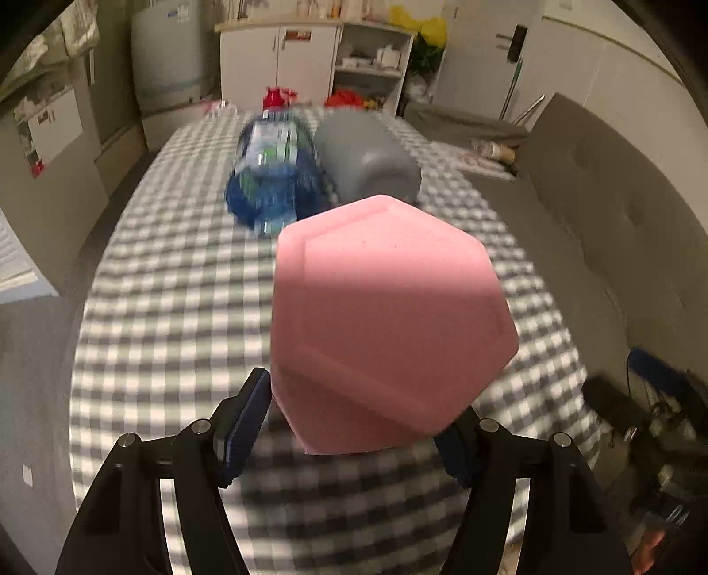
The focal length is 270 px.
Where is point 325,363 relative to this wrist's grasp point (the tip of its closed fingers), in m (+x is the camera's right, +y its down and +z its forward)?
(-0.004, -0.022, -0.075)

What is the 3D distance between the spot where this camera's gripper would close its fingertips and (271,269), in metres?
0.091

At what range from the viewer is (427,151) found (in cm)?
32.7

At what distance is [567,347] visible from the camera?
16.8 cm

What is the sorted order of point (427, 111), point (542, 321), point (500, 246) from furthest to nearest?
point (427, 111) > point (500, 246) > point (542, 321)

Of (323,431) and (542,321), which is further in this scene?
(542,321)

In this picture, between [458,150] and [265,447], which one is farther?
[458,150]

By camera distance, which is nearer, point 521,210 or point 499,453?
point 499,453

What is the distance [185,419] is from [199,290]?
8.5 centimetres

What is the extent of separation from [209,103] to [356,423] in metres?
1.853

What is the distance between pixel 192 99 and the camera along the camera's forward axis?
111.5 centimetres

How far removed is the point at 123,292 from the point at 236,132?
0.931 feet

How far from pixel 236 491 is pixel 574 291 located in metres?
0.798

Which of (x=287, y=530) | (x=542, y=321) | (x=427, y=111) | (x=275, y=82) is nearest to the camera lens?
(x=287, y=530)

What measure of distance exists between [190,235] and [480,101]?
172.2 centimetres

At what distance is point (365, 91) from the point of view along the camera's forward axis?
1483 millimetres

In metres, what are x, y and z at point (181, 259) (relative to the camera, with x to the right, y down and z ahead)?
(-0.121, -0.033, 0.175)

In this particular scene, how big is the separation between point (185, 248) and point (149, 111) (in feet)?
6.045

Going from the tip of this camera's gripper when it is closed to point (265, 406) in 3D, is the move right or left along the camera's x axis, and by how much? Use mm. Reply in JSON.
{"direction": "left", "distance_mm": 32}

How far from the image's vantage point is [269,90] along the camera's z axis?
3.470 ft

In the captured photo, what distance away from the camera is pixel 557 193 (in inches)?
27.41

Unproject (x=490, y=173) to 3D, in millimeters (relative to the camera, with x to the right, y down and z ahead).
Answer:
(518, -461, 785)

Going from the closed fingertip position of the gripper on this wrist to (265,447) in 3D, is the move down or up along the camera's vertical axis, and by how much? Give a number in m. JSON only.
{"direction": "down", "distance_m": 0.037}

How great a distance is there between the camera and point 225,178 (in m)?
0.238

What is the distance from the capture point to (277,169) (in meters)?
0.150

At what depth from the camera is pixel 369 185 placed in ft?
0.599

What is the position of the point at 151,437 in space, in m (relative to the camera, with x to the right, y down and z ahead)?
(-0.105, 0.074, 0.107)
